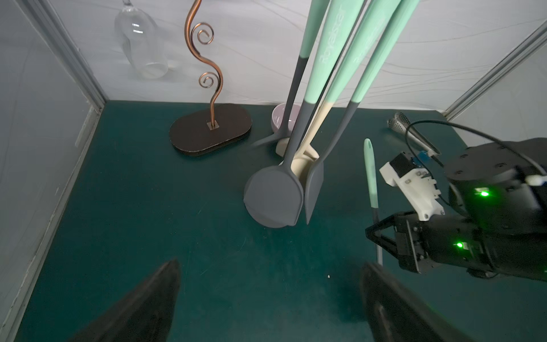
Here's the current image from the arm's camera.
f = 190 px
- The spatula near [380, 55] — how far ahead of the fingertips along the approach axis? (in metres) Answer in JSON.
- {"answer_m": 0.113}
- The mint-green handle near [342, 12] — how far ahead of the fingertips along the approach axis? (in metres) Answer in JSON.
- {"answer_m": 0.089}
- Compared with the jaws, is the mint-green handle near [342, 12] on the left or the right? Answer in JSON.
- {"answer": "right"}
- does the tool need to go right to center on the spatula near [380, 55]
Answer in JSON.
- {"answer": true}
